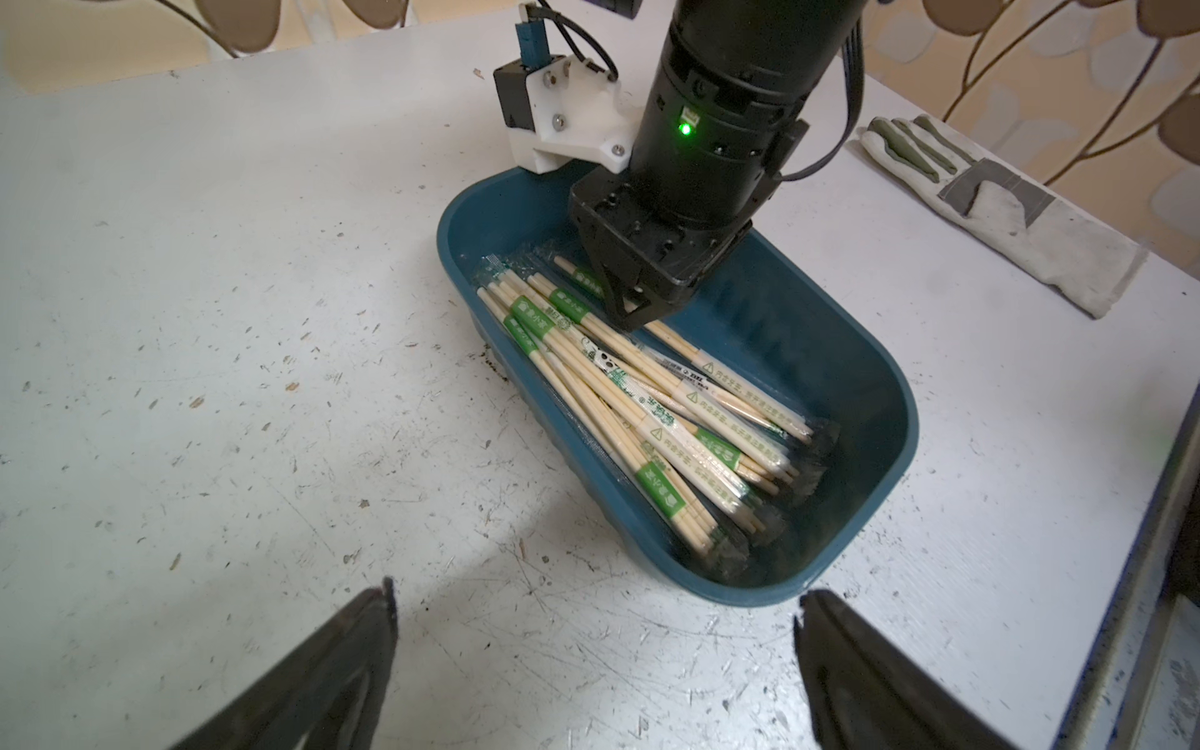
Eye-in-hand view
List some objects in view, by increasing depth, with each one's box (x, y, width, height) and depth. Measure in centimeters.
1. blue plastic basket: [438, 162, 480, 445], 27.4 cm
2. white work glove: [860, 115, 288, 203], 38.2 cm

